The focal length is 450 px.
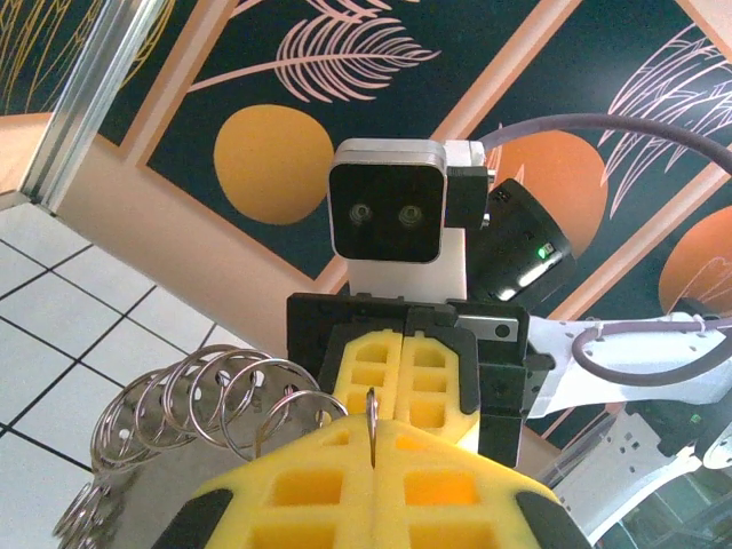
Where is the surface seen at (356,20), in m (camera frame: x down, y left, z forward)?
(-0.337, 0.010, 0.589)

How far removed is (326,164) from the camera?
66.6 centimetres

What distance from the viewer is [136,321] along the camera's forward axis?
0.57m

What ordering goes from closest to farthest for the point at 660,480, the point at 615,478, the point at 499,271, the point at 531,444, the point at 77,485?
the point at 499,271 → the point at 77,485 → the point at 660,480 → the point at 615,478 → the point at 531,444

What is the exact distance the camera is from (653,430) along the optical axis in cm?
40.9

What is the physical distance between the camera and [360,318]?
181mm

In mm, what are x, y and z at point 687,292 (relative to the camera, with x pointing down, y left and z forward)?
(25, -540, 747)

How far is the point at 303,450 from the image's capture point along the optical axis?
7.6cm

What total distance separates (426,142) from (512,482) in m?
0.13

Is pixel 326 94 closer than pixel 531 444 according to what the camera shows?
Yes

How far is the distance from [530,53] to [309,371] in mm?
586

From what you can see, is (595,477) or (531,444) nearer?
(595,477)

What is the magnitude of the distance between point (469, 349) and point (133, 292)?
570 millimetres

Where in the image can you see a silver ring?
(371, 414)

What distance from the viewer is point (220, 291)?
75.0cm

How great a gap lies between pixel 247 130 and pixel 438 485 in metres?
0.65

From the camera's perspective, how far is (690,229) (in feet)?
2.30

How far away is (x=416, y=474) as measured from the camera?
7.1 cm
